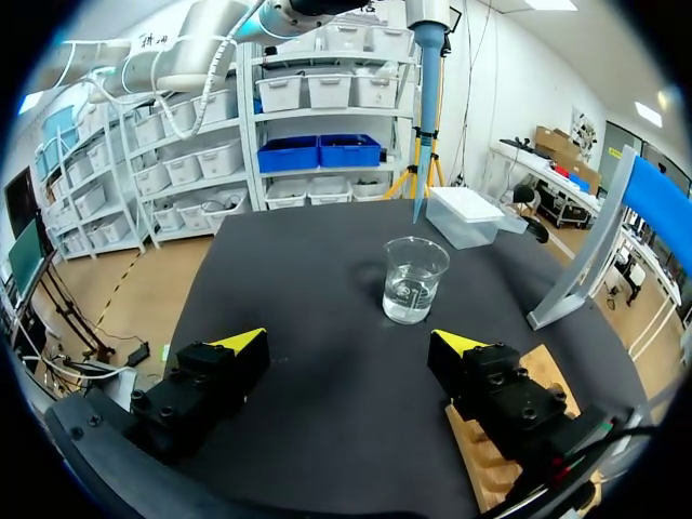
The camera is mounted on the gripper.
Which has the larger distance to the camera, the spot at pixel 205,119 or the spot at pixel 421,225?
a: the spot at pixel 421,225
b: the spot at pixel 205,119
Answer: b
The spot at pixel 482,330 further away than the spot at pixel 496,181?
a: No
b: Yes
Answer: a
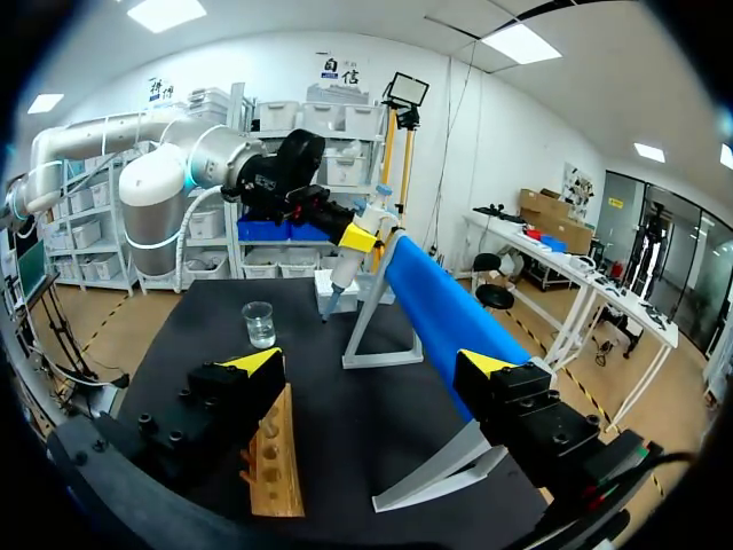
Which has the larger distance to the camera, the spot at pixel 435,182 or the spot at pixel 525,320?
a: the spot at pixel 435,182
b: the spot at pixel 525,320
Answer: a
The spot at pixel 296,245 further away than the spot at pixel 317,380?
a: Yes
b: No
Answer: a
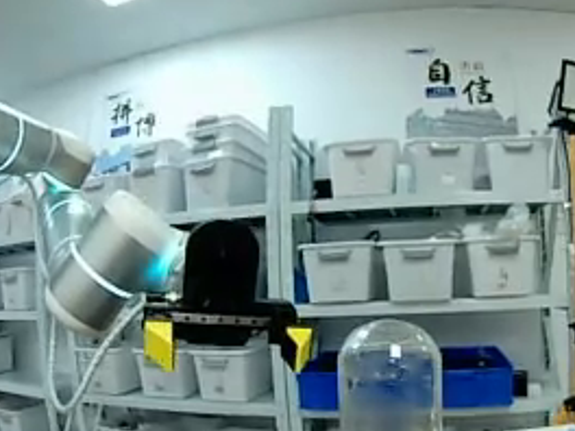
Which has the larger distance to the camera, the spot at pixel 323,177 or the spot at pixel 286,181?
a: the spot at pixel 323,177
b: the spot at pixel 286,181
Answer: a
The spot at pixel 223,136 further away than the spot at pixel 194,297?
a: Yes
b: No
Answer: a
